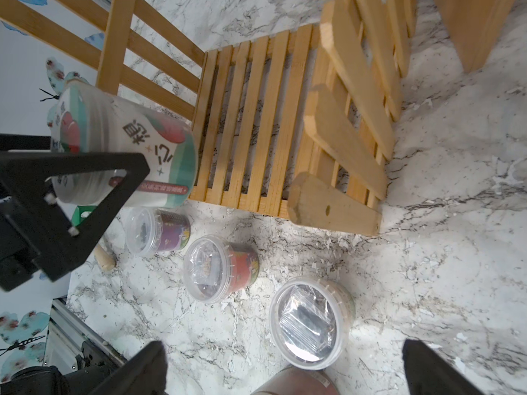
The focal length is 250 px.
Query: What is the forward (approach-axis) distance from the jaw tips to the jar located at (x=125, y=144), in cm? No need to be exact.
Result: 12 centimeters more.
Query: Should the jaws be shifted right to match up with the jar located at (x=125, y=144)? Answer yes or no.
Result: No
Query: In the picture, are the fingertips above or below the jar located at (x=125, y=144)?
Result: The fingertips appear below the jar located at (x=125, y=144) in the picture.
